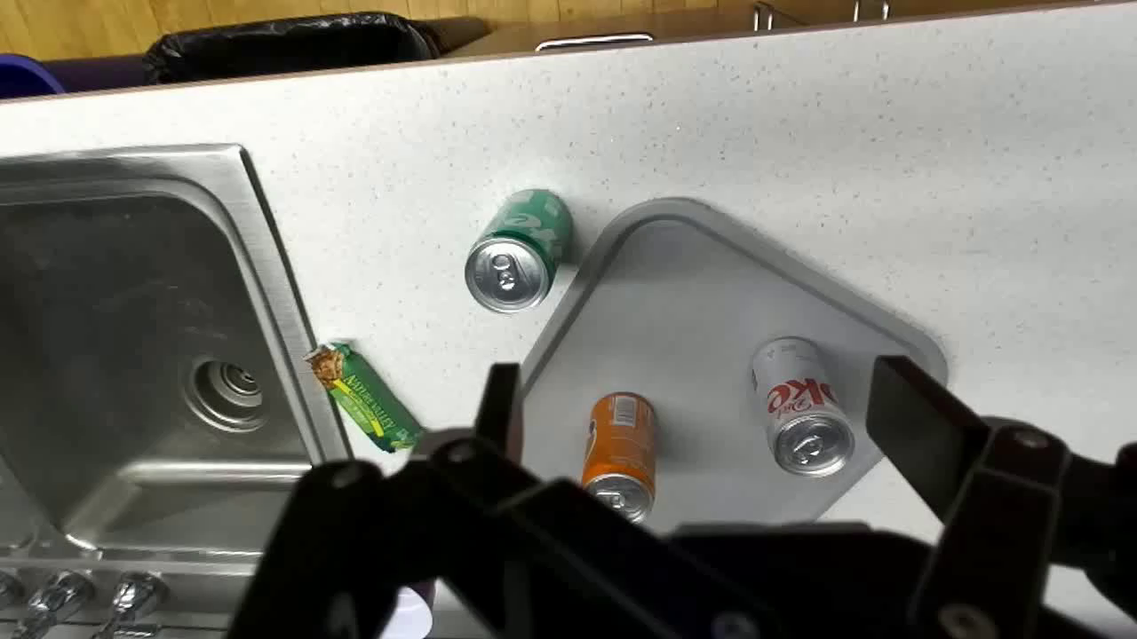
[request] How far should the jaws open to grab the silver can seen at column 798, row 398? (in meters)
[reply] 0.050 meters
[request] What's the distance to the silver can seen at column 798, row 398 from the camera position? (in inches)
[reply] 18.2 inches
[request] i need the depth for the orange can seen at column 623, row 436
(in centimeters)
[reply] 52.7 centimeters
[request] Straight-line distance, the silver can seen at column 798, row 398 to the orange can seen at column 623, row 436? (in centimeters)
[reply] 14.1 centimeters
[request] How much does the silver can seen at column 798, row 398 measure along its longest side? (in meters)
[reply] 0.113 meters
